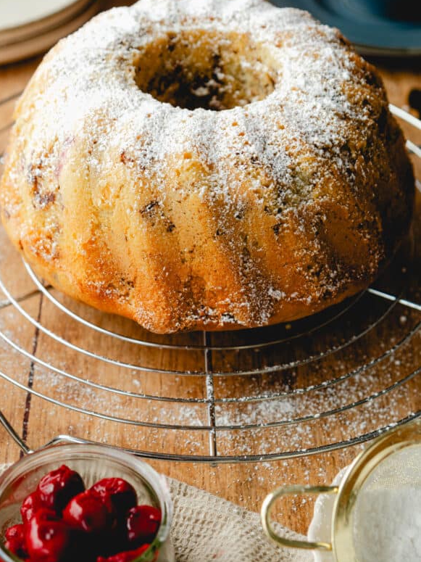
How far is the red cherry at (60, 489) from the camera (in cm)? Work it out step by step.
Edges: (42, 505), (77, 472)
Actual size: about 2.0 cm
Size in the image = sqrt((77 - 42)^2 + (505 - 472)^2) = 48 px
Focal length: about 1730 px
Distance from the camera = focal length * actual size / size in the image = 1730 * 2.0 / 48 = 72.1 cm
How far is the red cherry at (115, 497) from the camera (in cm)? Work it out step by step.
Edges: (101, 479), (132, 507)
Actual size: about 1.8 cm
Size in the image = sqrt((132 - 101)^2 + (507 - 479)^2) = 42 px
Distance from the camera = focal length * actual size / size in the image = 1730 * 1.8 / 42 = 74.1 cm
